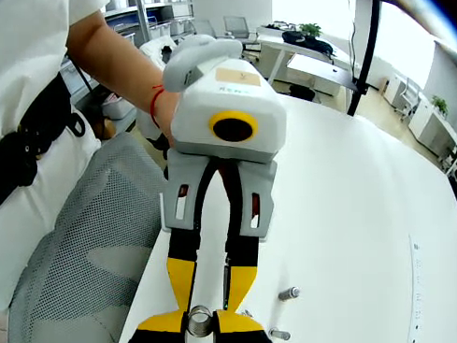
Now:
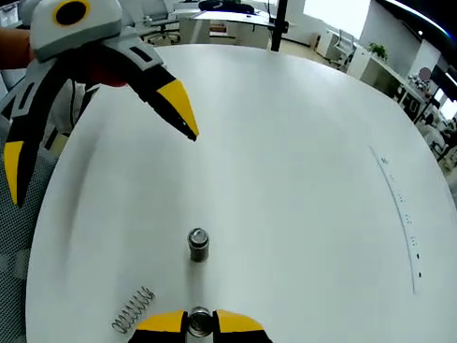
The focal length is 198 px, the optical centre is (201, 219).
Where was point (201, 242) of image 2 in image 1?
[296, 292]
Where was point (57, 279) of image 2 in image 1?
hidden
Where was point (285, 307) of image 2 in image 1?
[321, 336]
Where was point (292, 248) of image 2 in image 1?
[335, 301]
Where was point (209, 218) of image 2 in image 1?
[293, 272]
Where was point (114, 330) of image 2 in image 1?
hidden
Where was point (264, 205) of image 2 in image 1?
[326, 270]
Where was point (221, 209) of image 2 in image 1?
[301, 268]
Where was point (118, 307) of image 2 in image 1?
hidden
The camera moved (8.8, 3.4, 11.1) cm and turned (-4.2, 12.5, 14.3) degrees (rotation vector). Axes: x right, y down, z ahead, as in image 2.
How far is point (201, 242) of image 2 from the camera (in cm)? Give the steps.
Same point in image 1: (296, 292)
Lens distortion: too large to triangulate
Estimated depth ≈ 13.6 cm
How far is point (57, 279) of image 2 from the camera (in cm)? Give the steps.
Same point in image 1: hidden, so can't triangulate
Estimated depth ≈ 17.4 cm
